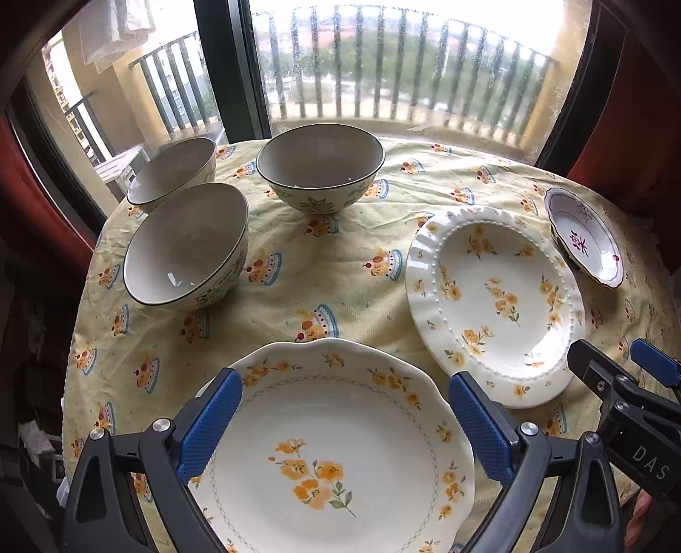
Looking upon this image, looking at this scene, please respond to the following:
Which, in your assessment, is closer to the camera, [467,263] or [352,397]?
[352,397]

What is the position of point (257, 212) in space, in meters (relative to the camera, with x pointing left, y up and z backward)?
(0.099, 0.098, -0.281)

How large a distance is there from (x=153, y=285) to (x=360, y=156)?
245 mm

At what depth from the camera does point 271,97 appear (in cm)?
44.2

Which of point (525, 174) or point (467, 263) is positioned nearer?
point (467, 263)

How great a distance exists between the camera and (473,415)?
0.083 metres

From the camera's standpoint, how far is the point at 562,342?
18.4cm

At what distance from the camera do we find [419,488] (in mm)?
149

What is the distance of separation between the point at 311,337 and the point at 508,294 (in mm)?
198

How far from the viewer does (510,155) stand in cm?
150.6

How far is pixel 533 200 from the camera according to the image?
1.004 feet

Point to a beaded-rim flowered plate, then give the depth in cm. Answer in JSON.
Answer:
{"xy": [493, 297], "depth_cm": 22.8}

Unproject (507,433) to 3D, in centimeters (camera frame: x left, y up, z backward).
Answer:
(-5.3, -4.4, -6.4)

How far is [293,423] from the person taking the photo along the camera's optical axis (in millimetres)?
181

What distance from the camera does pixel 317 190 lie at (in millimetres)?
203

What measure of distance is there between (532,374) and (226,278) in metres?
0.257

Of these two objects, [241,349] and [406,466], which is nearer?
[406,466]

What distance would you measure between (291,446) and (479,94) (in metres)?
2.192
